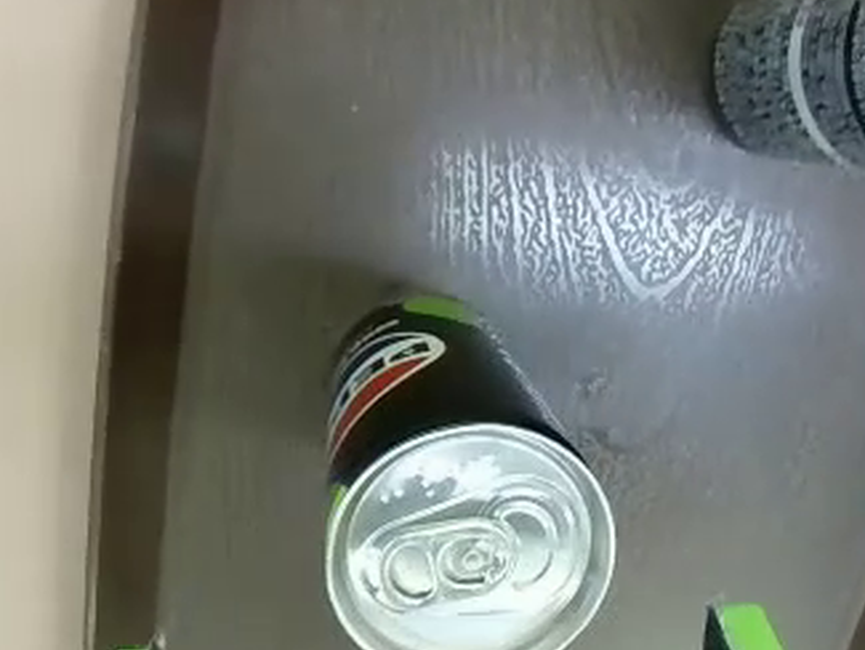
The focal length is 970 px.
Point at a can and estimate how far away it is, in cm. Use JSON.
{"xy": [472, 531], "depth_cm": 16.4}
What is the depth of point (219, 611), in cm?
29.9
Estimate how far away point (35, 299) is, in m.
0.271
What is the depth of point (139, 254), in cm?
24.9
